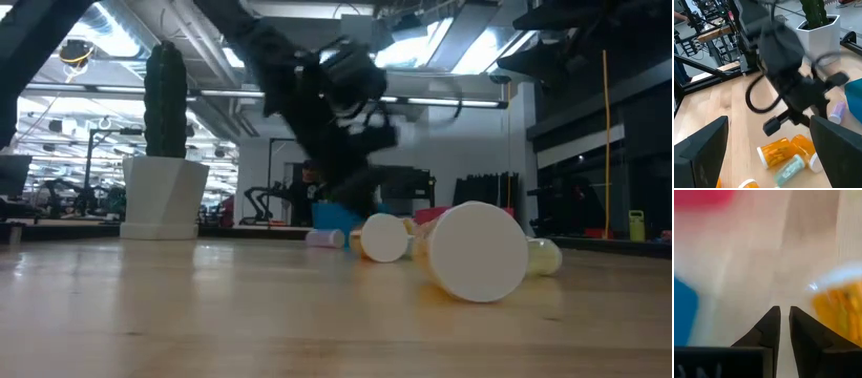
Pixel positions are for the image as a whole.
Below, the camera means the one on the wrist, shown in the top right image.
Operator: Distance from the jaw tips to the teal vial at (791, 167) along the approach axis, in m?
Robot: 0.155m
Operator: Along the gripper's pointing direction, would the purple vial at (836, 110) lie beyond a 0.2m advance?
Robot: yes
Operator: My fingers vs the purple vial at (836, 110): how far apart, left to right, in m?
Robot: right: 0.177m
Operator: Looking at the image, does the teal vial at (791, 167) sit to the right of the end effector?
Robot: yes
